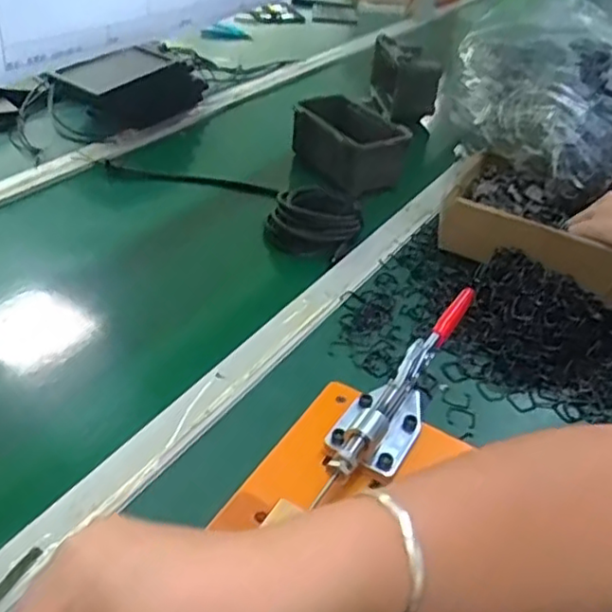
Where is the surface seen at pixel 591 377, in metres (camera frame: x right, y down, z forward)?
(0.269, 0.067, 0.621)

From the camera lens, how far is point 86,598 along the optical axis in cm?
23.4

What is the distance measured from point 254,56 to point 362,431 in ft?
4.36

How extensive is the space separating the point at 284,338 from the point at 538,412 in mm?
241

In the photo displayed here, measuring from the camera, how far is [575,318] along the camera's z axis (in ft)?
2.11

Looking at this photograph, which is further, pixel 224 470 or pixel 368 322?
pixel 368 322

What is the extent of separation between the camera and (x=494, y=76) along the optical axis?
860mm

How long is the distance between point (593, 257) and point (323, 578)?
546mm

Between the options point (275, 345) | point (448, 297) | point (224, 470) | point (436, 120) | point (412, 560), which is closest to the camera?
point (412, 560)

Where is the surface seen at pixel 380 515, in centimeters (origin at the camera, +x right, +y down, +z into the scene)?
(3.1, 8.8, 27.5)

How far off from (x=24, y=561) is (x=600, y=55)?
2.790ft

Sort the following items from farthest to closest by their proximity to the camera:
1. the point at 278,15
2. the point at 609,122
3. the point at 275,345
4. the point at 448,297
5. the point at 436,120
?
the point at 278,15 > the point at 436,120 > the point at 609,122 > the point at 448,297 > the point at 275,345

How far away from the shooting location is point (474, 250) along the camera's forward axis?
29.82 inches

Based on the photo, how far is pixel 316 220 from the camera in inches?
29.96

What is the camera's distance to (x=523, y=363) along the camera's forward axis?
623 millimetres

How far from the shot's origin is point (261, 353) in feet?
2.00

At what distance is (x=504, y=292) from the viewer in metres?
0.67

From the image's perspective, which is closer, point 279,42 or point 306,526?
point 306,526

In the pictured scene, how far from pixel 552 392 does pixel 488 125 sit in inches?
14.79

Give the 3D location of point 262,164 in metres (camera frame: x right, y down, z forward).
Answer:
(-0.075, -0.246, 1.126)

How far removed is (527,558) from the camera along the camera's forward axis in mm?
296

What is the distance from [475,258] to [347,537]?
55.1 centimetres

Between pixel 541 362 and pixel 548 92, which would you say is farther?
pixel 548 92
